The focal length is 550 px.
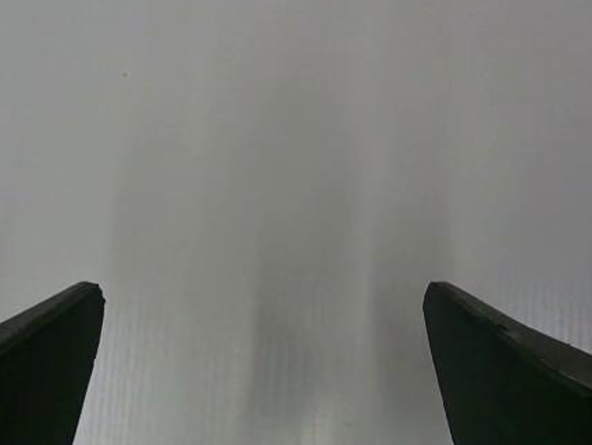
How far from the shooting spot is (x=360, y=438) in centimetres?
22.3

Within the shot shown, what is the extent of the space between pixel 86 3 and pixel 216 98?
0.348 ft

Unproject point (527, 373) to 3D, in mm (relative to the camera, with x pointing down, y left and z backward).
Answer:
(25, -39, -93)

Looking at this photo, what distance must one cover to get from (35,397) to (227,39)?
0.713ft

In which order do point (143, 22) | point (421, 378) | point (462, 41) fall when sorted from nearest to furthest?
point (421, 378)
point (462, 41)
point (143, 22)

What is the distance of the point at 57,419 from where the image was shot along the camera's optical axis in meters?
0.12

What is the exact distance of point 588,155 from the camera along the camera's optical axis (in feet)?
0.75

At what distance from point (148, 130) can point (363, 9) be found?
0.405 feet

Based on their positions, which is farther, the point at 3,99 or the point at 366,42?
the point at 3,99

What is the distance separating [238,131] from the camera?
0.27 metres

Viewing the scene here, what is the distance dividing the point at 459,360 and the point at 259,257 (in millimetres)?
136

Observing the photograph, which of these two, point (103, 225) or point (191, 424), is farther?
point (103, 225)

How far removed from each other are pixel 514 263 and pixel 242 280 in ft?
0.38

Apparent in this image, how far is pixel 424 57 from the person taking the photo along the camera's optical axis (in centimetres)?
25.4

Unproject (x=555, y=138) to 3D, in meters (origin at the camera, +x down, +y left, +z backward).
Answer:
(-0.036, -0.110, -0.233)

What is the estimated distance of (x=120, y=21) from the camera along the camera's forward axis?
29.7 centimetres

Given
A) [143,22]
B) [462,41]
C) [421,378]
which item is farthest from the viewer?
[143,22]

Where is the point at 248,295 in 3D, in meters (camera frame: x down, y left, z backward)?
(0.033, 0.022, -0.246)

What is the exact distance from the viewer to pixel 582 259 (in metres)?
0.22

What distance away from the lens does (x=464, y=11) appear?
10.03 inches

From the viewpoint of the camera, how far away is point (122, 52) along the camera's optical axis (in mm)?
291

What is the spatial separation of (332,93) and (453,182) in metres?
0.07

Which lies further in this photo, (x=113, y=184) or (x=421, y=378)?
(x=113, y=184)
